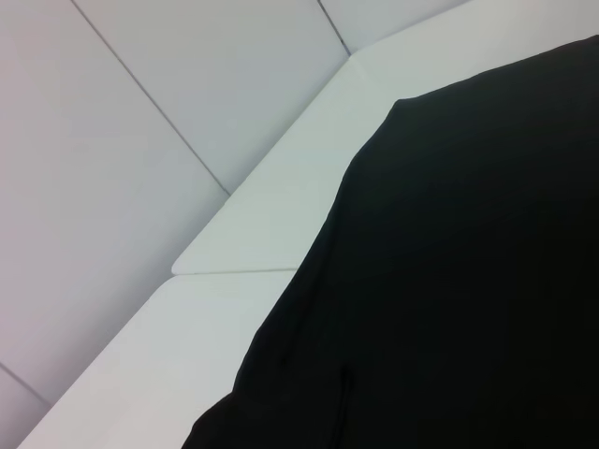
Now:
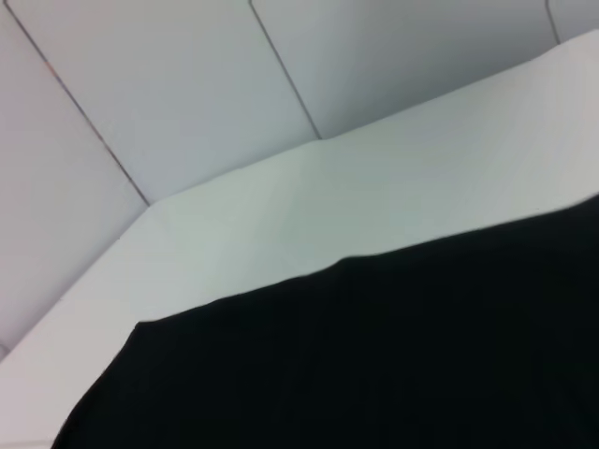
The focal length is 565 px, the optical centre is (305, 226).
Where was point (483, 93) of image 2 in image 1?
out of view
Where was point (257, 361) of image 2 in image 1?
[525, 199]
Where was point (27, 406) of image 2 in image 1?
[260, 240]
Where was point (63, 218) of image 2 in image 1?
[270, 67]
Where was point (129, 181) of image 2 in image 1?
[330, 29]
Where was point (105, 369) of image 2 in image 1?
[335, 208]
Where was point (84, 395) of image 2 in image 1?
[319, 230]
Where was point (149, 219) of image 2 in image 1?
[351, 69]
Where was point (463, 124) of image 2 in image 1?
out of view
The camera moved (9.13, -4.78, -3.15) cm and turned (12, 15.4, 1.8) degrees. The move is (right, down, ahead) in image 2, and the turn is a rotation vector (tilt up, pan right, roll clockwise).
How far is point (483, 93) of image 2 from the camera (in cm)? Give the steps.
Same point in image 1: out of view, so can't triangulate
Depth ≈ 77.3 cm
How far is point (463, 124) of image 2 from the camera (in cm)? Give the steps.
Same point in image 1: out of view, so can't triangulate
Depth ≈ 71.7 cm
